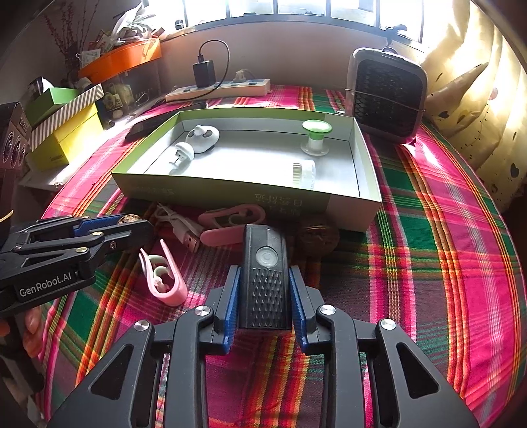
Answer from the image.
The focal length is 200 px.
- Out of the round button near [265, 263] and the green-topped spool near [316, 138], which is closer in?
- The round button.
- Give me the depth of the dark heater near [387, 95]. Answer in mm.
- Approx. 190 mm.
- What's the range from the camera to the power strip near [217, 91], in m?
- Approx. 0.375 m.
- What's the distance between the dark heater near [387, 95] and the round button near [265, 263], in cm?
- Approx. 26.0 cm.
